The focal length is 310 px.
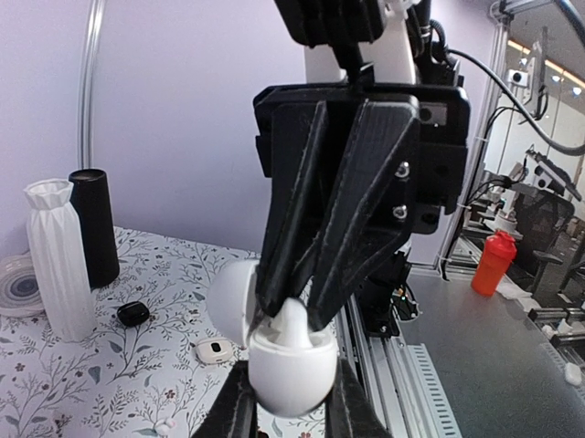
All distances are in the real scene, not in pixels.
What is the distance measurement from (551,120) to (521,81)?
3.507m

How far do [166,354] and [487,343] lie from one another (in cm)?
60.7

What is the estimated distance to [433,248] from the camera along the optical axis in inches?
31.35

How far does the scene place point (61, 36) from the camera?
51.4 cm

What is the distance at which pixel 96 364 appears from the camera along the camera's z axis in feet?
1.157

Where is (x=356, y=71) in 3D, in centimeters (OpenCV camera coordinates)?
(2.8, -6.1, 12.0)

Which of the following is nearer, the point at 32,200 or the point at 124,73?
the point at 32,200

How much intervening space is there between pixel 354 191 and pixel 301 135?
31mm

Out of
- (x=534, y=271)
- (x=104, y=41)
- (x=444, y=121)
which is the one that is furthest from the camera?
(x=534, y=271)

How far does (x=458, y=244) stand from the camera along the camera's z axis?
3.364 feet

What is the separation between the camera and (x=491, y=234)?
1.165 metres

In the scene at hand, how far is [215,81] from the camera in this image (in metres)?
0.664

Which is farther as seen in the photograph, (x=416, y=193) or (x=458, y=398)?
(x=458, y=398)

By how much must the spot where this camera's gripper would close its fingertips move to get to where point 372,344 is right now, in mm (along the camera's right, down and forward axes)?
(144, 175, 407)

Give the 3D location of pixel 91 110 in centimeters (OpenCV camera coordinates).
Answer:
(-53.4, -28.1, 69.3)

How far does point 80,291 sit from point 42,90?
0.491 metres

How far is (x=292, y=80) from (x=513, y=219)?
1.124 meters

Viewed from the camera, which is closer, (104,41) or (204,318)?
(204,318)

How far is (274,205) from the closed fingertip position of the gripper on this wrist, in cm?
5.6

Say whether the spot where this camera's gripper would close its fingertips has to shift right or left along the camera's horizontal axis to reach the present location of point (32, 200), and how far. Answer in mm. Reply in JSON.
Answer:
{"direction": "left", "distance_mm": 318}

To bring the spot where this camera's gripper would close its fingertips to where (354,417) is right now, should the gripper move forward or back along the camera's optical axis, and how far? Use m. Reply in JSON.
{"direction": "back", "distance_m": 0.031}

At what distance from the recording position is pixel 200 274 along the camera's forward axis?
24.76 inches

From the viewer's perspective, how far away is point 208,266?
2.168 feet

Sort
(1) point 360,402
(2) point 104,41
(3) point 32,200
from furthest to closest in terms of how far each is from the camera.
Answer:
(2) point 104,41
(3) point 32,200
(1) point 360,402

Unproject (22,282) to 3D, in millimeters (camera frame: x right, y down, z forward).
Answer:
(-516, 130, 439)

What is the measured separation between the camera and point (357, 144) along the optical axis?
0.101 meters

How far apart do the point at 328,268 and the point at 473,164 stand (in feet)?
2.552
